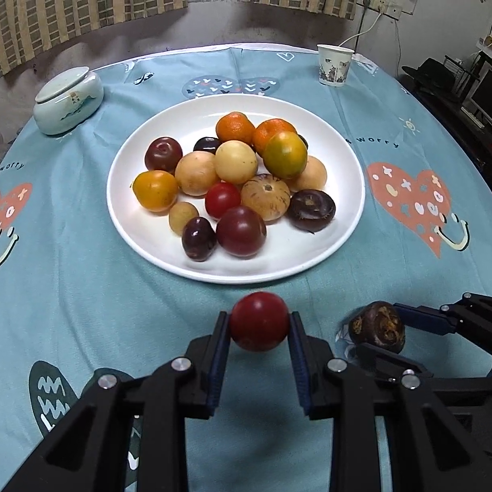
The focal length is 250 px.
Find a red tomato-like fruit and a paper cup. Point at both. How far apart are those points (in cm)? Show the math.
Red tomato-like fruit: at (258, 324), depth ≈ 10.9 cm
Paper cup: at (334, 58), depth ≈ 33.0 cm
Difference across the image ≈ 41.5 cm
Depth difference = 33.0 − 10.9 = 22.1 cm
Straight-line distance = √(difference across the image² + depth difference²) = √(41.5² + 22.1²) = 47.0 cm
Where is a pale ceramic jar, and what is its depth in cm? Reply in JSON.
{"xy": [73, 95], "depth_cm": 23.6}
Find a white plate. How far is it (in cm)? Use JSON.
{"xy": [290, 251], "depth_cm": 20.8}
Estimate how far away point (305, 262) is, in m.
0.178
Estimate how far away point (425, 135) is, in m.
0.331
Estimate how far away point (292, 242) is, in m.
0.214
